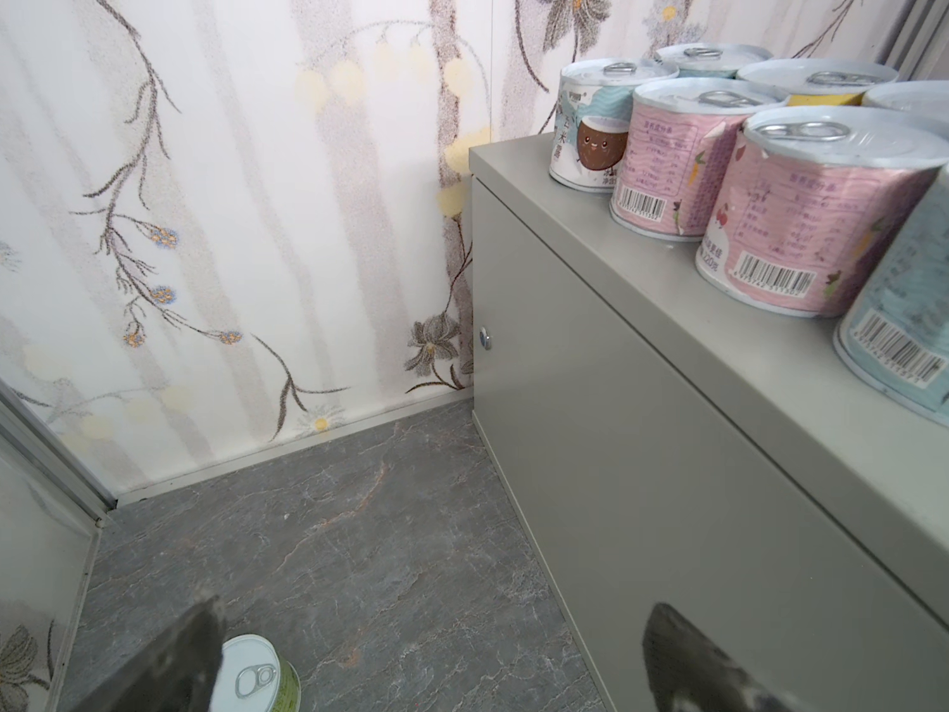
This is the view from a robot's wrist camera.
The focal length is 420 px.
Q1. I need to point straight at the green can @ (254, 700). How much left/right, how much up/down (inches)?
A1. 5.7 in to the left and 11.6 in down

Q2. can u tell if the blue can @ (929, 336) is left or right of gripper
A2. right

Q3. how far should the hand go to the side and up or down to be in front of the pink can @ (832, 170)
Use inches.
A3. 6.0 in to the right and 3.2 in up

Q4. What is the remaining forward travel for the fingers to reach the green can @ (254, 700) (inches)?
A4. about 5.6 in

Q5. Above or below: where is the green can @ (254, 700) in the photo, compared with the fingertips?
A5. below

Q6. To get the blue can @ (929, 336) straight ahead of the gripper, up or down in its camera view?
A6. up

